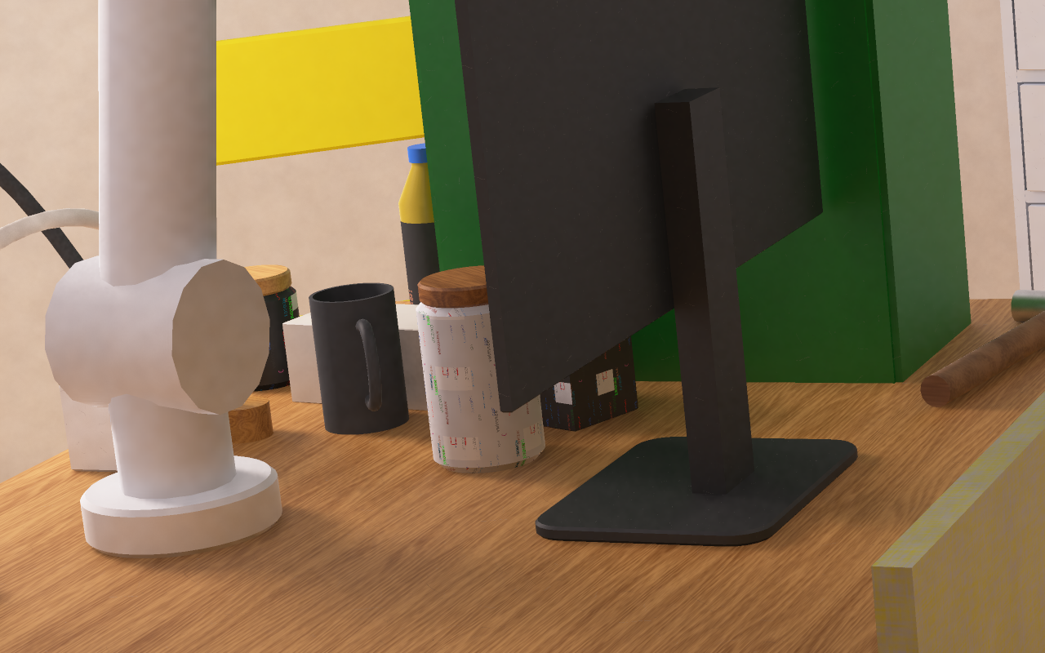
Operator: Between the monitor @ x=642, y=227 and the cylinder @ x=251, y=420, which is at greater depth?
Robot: The cylinder
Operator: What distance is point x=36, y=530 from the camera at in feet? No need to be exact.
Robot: 7 ft
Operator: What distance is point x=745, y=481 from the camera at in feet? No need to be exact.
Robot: 7 ft
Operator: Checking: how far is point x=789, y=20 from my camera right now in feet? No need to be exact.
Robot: 7 ft
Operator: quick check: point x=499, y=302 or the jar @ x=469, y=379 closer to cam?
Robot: Point x=499, y=302
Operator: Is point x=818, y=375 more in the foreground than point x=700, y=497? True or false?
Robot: False
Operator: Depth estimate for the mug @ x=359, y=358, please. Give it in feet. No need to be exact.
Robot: 7 ft
